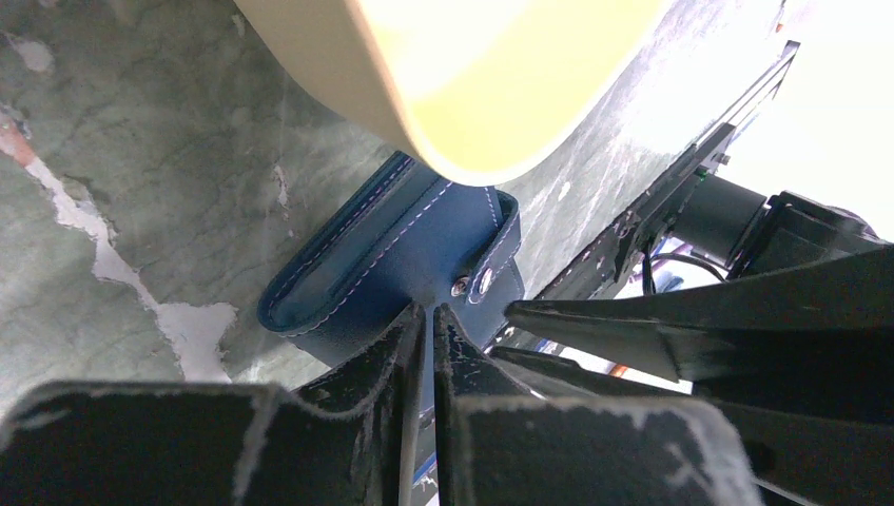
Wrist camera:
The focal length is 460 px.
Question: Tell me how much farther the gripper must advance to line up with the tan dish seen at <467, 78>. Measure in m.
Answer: 0.025

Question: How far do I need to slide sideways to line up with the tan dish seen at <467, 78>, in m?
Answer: right 0.011

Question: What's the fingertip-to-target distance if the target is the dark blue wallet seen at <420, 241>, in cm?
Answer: 3.1

